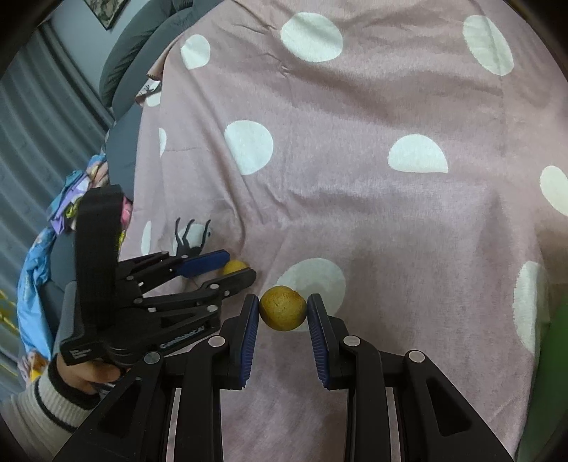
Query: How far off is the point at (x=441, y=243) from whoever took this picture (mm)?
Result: 140 mm
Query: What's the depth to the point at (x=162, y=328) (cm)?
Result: 10.9 cm
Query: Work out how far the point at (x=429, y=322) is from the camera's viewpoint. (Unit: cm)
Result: 11.8 cm
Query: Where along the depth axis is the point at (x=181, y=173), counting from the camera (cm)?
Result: 27.1 cm
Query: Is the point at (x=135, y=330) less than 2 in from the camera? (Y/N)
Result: N
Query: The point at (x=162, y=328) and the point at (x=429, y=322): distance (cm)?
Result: 17.2 cm
